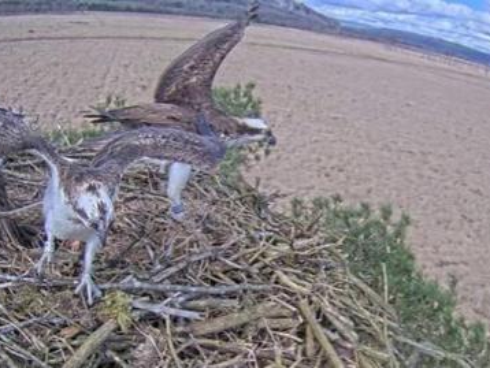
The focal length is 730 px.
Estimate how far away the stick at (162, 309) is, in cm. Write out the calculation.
Endpoints: (131, 302), (200, 318)
Real size ≈ 22.7 cm
Apparent size = sqrt((200 - 131)^2 + (318 - 302)^2) = 71 px
Depth = focal length * real size / apparent size = 730 * 22.7 / 71 = 233.4 cm
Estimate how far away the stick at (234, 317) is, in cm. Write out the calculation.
Endpoints: (183, 332), (285, 307)
Real size ≈ 34.5 cm
Apparent size = sqrt((285 - 183)^2 + (332 - 307)^2) = 105 px
Depth = focal length * real size / apparent size = 730 * 34.5 / 105 = 239.9 cm
